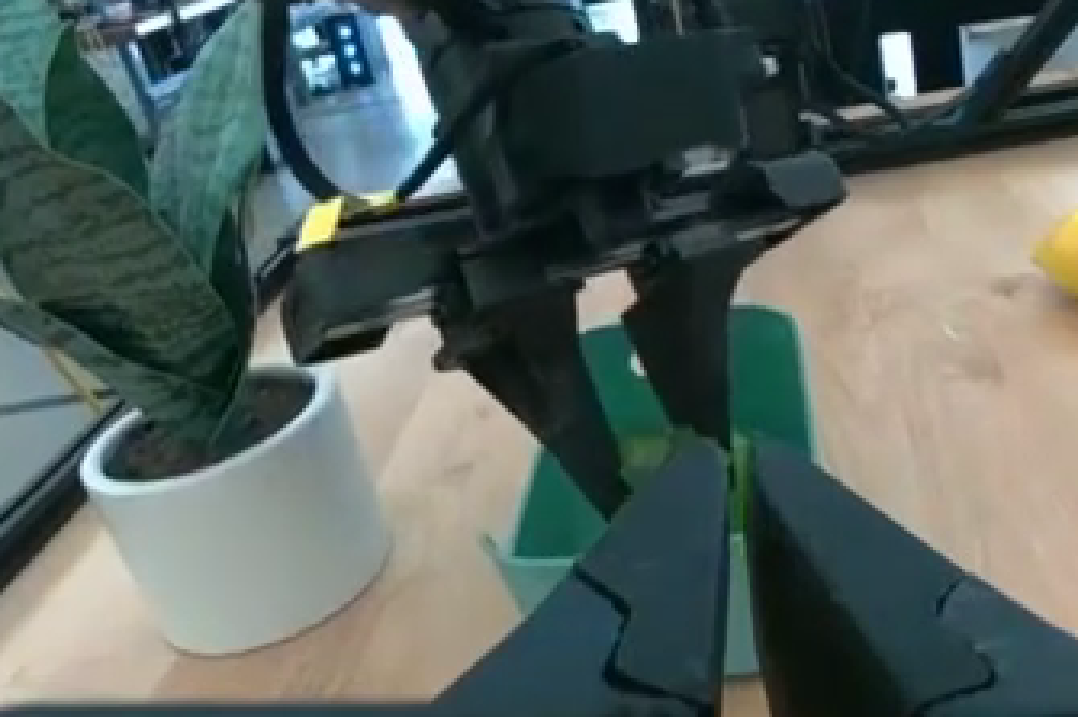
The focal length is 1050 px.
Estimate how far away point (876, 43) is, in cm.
107.6
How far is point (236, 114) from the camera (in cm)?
35.8
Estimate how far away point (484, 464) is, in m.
0.468
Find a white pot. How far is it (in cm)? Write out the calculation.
Pixel: (255, 541)
Opposite edges: (124, 554), (365, 471)
Span in the image = √((365 − 124)² + (554 − 471)²) = 255 px
Real span ≈ 8.7 cm
Distance = focal length × real span ÷ span in the image = 1050 × 8.7 ÷ 255 = 35.8 cm
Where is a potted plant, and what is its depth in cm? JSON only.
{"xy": [226, 480], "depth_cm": 35.4}
